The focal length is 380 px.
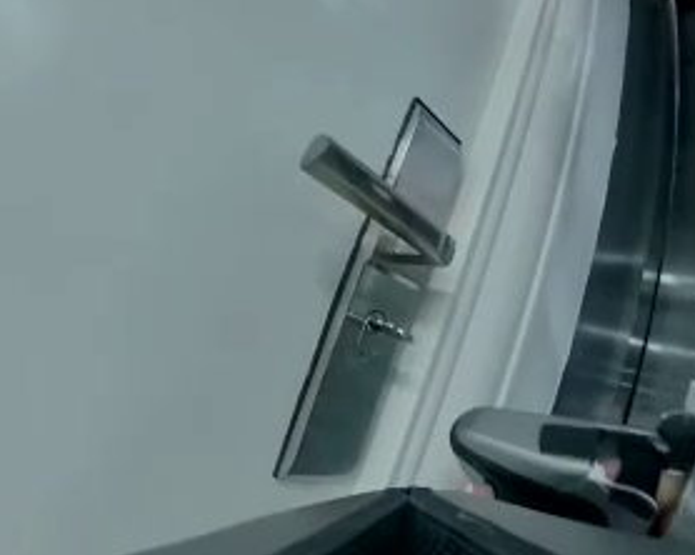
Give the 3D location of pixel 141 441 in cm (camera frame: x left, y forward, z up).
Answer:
(12.8, 20.6, -9.6)

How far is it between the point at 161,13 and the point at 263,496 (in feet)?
1.075

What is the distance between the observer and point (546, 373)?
436 mm

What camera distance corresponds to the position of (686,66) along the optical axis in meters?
0.587

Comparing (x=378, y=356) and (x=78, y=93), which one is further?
(x=378, y=356)

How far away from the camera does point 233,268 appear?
0.780ft

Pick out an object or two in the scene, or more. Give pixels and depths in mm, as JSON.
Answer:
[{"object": "plate", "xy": [356, 351], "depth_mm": 285}]

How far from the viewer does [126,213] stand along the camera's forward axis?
0.656 feet

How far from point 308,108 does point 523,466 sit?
259 millimetres

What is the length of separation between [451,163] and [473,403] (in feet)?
0.739

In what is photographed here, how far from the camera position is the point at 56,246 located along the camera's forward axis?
0.180 meters

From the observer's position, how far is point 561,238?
1.419 feet

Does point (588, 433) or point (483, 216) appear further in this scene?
point (483, 216)

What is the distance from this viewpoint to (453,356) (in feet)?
1.027

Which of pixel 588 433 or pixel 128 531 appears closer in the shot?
pixel 588 433

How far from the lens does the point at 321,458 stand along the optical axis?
0.894 ft

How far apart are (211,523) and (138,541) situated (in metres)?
0.051

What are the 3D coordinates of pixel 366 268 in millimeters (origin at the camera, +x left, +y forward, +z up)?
(-14, 286, 7)
